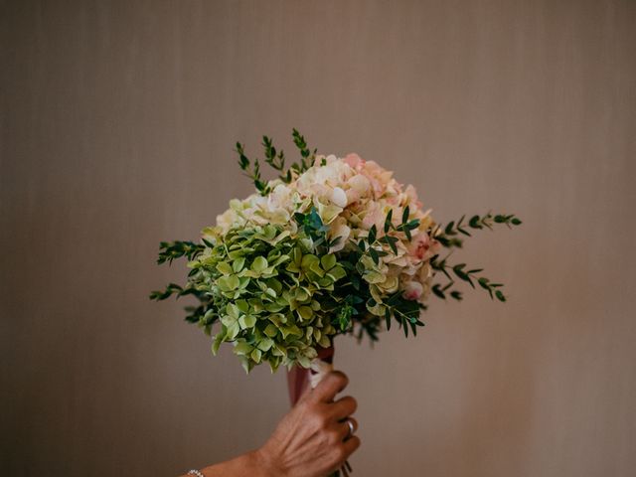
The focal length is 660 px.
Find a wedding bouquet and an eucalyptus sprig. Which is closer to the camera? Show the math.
Wedding bouquet: pixel (321, 257), depth ≈ 63.0 cm
Eucalyptus sprig: pixel (472, 224), depth ≈ 71.9 cm
Comparison: 63.0 < 71.9
Answer: wedding bouquet
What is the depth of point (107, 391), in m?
0.892
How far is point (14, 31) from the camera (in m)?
0.852
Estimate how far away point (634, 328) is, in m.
0.954
